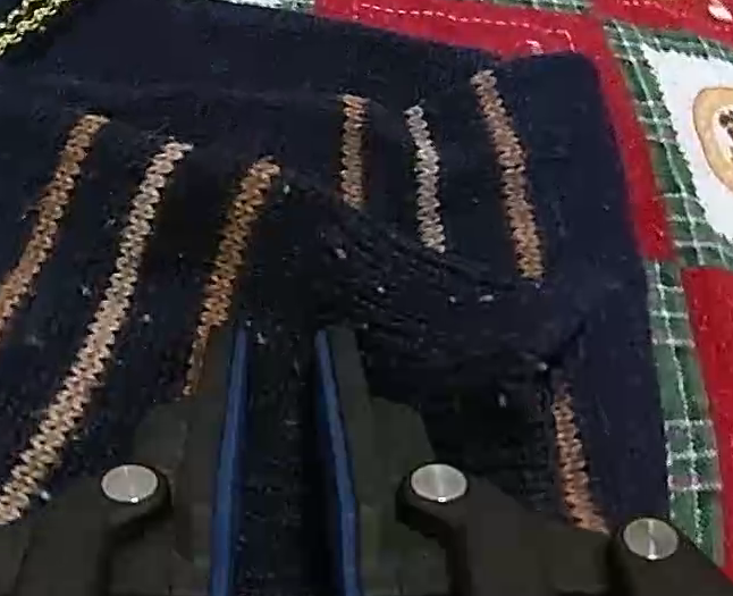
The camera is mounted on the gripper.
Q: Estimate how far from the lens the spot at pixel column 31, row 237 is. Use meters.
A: Approximately 0.122 meters.
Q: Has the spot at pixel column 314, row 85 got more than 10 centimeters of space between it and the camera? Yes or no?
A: Yes.
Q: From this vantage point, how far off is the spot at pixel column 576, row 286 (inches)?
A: About 5.1 inches from the camera.
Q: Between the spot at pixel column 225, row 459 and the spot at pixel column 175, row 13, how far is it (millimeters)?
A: I'd say 128 millimeters.
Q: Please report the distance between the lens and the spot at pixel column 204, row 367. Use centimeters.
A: Roughly 10.4 centimeters.
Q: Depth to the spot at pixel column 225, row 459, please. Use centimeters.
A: Roughly 8.7 centimeters.
